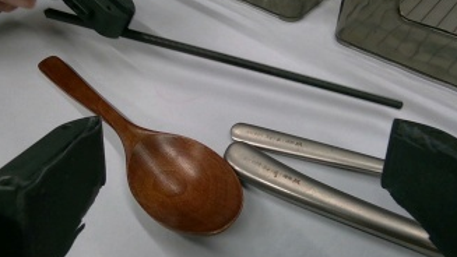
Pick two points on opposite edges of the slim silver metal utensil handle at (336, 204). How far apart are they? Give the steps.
Real size: about 1.2 cm
Edge pixels: (331, 217), (342, 193)
Size in the image = sqrt((342 - 331)^2 + (217 - 193)^2) = 26 px
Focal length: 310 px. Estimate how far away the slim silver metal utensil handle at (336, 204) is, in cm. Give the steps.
Distance = focal length * real size / size in the image = 310 * 1.2 / 26 = 14.3 cm
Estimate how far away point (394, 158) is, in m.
0.079
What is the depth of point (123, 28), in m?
0.195
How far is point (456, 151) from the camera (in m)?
0.064
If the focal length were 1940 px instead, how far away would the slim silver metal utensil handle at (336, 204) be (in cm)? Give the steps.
Distance = focal length * real size / size in the image = 1940 * 1.2 / 26 = 89.5 cm
